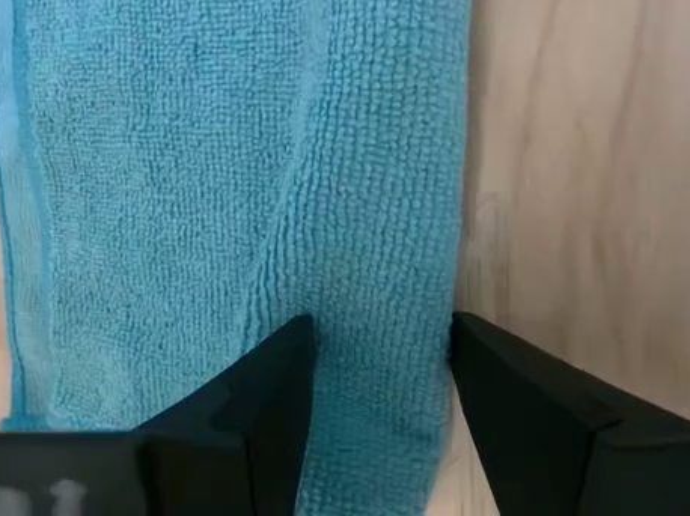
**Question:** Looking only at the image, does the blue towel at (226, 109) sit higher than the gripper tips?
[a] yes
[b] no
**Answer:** a

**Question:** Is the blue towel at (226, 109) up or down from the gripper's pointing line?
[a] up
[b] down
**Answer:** a

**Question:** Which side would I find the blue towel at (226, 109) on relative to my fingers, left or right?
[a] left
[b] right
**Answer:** a

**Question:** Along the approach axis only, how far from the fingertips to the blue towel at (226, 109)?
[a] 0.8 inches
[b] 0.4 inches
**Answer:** a

